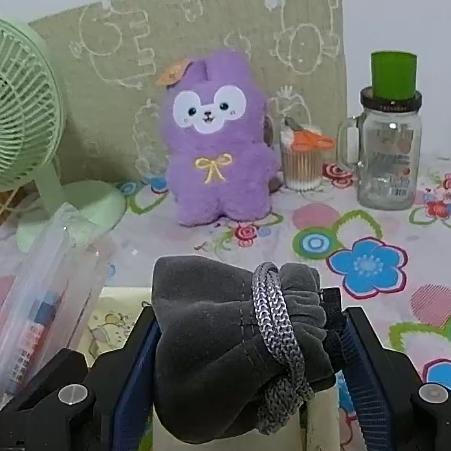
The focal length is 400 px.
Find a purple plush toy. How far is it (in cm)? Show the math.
Position in the image: (221, 162)
Edge pixels: (165, 142), (263, 132)
Size in pixels = sqrt((263 - 165)**2 + (142 - 132)**2) = 99 px
Actual size ~ 12.1 cm
Depth = focal length * actual size / size in pixels = 400 * 12.1 / 99 = 48.9 cm
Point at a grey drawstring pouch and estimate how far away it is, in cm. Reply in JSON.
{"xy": [214, 363], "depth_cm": 9.6}
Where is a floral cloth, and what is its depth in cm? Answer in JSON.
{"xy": [433, 273], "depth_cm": 37.1}
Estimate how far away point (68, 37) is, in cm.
49.5
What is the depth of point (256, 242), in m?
0.450
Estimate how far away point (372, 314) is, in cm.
34.2
